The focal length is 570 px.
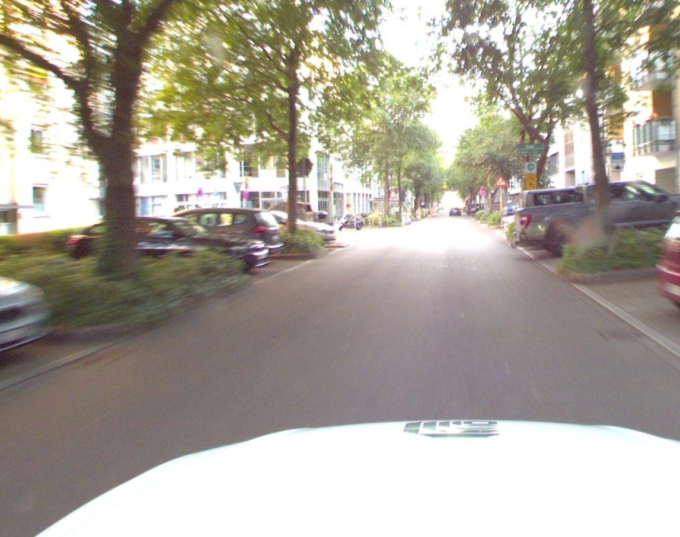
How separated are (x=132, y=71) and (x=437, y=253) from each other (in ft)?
35.6

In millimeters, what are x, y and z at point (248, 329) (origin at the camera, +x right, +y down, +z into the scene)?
(-1133, 769, 8117)

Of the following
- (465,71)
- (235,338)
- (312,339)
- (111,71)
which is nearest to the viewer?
(312,339)

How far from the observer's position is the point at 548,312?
7756 mm

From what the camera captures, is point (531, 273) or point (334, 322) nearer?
point (334, 322)

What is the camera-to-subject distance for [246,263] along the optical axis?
1289 cm

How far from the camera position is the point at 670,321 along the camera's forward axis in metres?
6.64

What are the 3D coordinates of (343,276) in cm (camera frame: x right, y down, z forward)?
(18, 15, 1326)

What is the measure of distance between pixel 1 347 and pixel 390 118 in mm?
38521

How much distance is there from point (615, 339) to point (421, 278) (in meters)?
6.05

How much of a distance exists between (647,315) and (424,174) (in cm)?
6410

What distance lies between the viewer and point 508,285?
10.5m

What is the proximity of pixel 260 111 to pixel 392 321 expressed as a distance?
13.7m

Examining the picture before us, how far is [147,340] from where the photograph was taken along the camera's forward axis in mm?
7934

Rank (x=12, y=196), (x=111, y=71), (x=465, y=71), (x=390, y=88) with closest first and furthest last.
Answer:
(x=111, y=71) → (x=465, y=71) → (x=390, y=88) → (x=12, y=196)

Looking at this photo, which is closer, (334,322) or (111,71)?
(334,322)

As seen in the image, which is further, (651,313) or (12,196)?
(12,196)

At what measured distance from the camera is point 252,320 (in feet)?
28.8

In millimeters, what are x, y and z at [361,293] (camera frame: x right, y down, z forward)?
(464, 430, 10344)

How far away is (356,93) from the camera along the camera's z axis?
74.6 feet

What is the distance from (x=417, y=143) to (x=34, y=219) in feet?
81.4

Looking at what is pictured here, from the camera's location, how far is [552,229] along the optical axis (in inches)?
614

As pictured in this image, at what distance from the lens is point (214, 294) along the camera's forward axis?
11074mm
